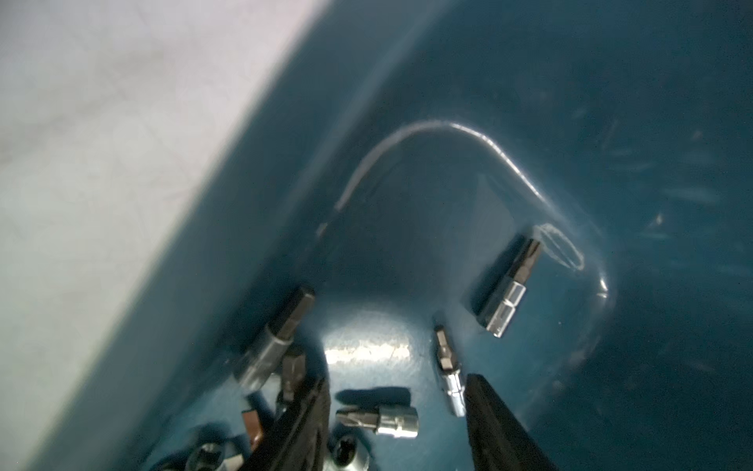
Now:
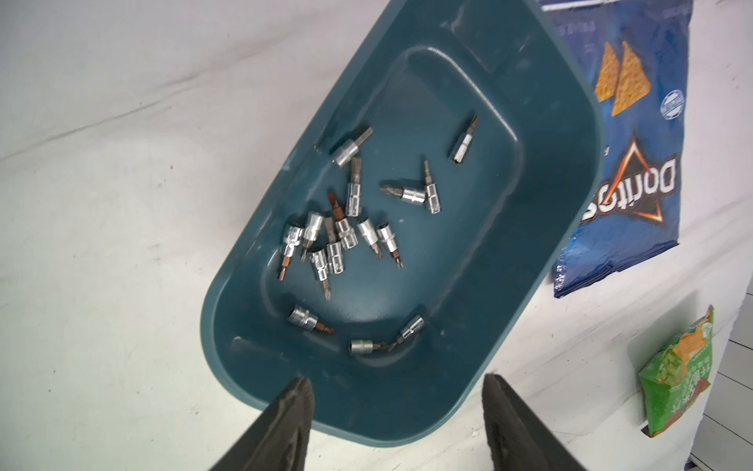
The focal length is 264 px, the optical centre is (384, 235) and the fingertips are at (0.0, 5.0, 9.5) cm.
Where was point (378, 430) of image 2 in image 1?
out of view
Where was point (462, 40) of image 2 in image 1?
[518, 107]
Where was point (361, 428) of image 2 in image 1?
out of view
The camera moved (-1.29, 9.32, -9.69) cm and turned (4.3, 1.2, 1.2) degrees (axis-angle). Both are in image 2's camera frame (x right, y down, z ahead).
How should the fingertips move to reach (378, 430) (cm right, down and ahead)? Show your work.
Same point in image 1: out of view, so can't triangulate
Estimated depth ≈ 17.1 cm
Right of the camera ≈ -0.4 cm
Down from the camera ≈ 11.8 cm
Offset = (right, down, depth) − fingertips = (-0.4, 11.8, 17.1) − (0.0, 5.0, 9.5) = (-0.4, 6.8, 7.6) cm
Between the fingers? no
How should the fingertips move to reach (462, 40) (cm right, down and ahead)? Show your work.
Same point in image 1: (518, 107)
Lens distortion: small, but non-square pixels can throw off triangulation
Estimated depth ≈ 17.5 cm
Right of the camera ≈ 5.1 cm
Down from the camera ≈ -12.1 cm
Offset = (right, down, depth) − fingertips = (5.1, -12.1, 17.5) − (0.0, 5.0, 9.5) = (5.1, -17.1, 8.0) cm
Between the fingers? no
